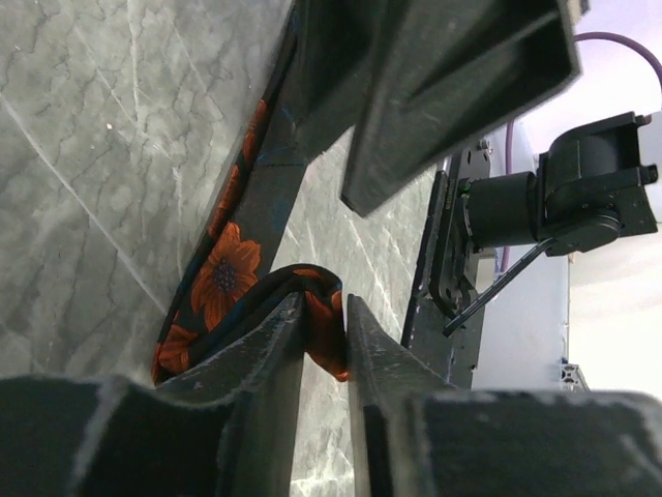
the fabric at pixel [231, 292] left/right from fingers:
Left 39 mm.
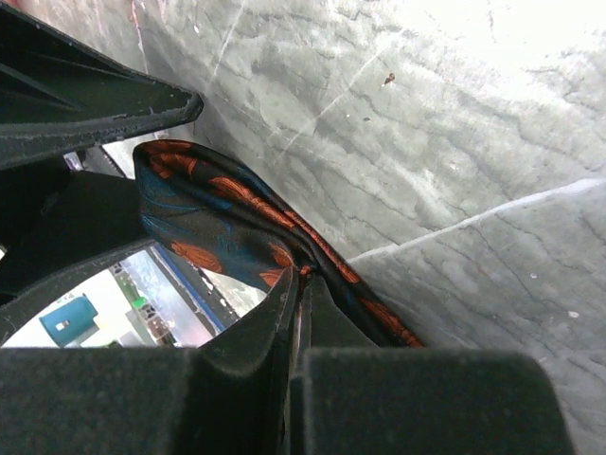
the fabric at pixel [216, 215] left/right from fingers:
Left 32 mm.
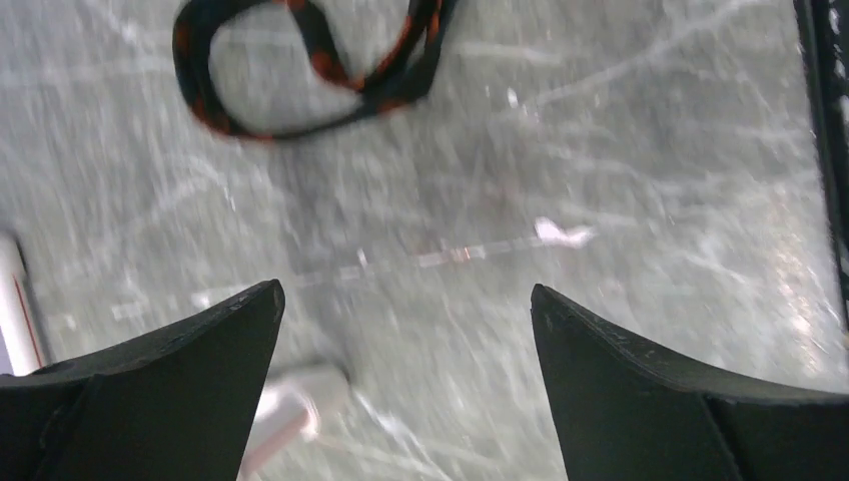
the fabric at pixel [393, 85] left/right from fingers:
Left 14 mm.
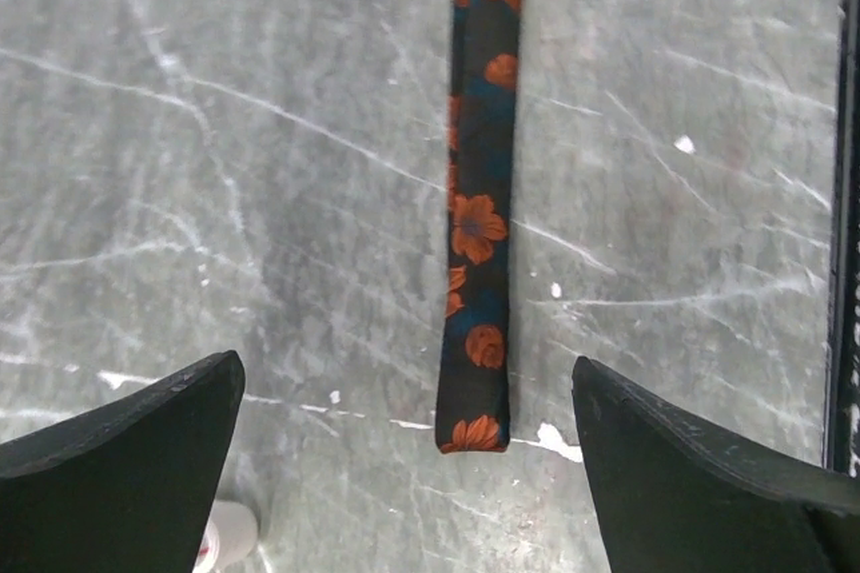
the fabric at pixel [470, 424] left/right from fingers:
Right 26 mm.
